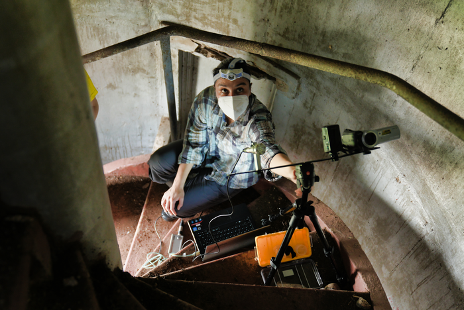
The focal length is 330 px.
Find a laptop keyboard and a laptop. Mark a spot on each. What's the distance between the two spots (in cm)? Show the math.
Laptop keyboard: at (223, 232), depth: about 152.9 cm
Laptop: at (225, 232), depth: about 152.9 cm
Offset across the image: about 0.6 cm
Depth offset = 152.9 - 152.9 = 0.0 cm
Straight-line distance = sqrt(offset across the image^2 + depth offset^2) = sqrt(0.6^2 + 0.0^2) = 0.6 cm
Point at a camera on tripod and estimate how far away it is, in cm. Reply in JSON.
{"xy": [356, 140], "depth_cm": 96.6}
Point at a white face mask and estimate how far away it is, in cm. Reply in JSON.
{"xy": [233, 105], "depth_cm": 142.2}
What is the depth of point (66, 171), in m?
0.599
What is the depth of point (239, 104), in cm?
142.9
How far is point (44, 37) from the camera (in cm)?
52.4
